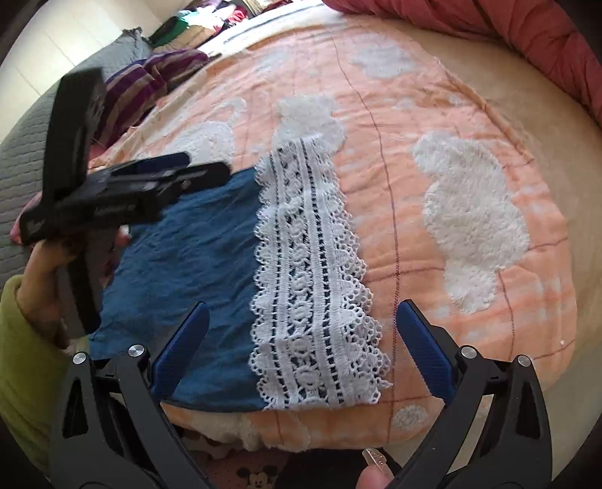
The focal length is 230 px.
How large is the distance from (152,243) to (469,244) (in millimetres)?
302

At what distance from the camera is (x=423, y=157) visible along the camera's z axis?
0.158m

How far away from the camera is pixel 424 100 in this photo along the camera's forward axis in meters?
0.193

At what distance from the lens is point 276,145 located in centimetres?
24.8

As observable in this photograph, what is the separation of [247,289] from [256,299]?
1.2 centimetres

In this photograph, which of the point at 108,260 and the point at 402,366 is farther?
the point at 108,260

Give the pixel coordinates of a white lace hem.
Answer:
[312, 286]

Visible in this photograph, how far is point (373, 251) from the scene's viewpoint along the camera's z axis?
14.0 cm

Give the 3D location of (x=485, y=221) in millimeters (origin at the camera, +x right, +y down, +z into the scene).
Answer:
(126, -13, 120)

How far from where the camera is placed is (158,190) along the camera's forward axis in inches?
4.04

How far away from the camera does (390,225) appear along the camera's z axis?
0.142 m

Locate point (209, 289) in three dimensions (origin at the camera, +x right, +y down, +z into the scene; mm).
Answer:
(-74, 40, 175)

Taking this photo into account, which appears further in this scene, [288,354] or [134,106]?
[134,106]

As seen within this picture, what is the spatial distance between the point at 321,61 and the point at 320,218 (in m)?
0.348

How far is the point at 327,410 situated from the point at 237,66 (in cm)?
68.9

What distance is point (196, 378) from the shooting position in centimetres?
14.7

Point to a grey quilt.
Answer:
(22, 158)

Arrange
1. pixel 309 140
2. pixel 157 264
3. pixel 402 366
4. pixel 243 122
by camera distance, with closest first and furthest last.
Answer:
1. pixel 402 366
2. pixel 309 140
3. pixel 157 264
4. pixel 243 122

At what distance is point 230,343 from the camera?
0.145 metres
